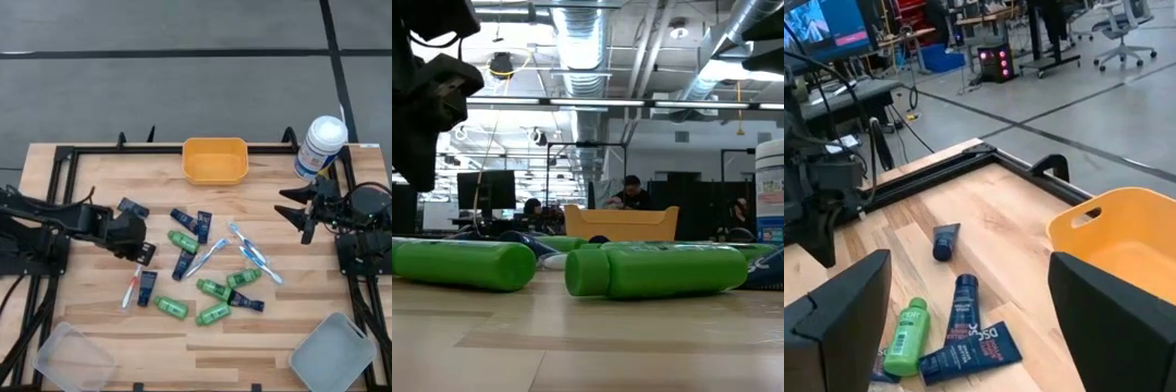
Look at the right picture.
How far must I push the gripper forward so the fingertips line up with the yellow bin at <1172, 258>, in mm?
~284 mm
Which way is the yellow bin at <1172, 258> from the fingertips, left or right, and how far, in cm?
26.8 cm right
